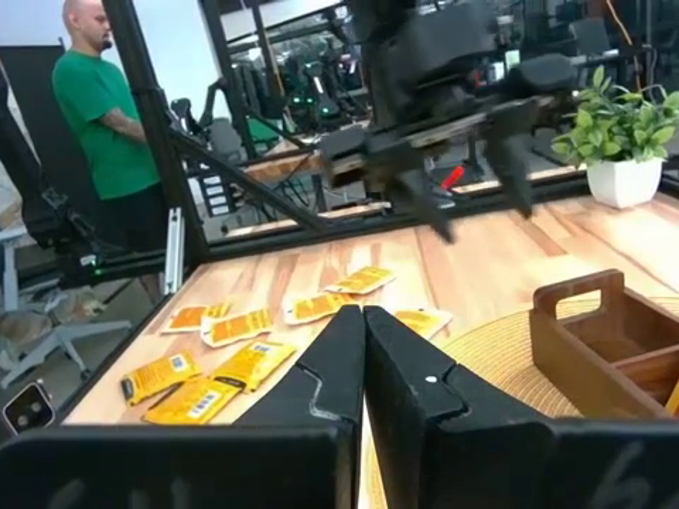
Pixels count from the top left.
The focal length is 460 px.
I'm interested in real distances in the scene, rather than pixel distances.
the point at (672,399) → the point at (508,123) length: 200 millimetres
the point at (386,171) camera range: 319 millimetres
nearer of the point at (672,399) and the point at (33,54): the point at (672,399)
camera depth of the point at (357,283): 584 millimetres
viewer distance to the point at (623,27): 4085 millimetres
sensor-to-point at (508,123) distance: 317 millimetres
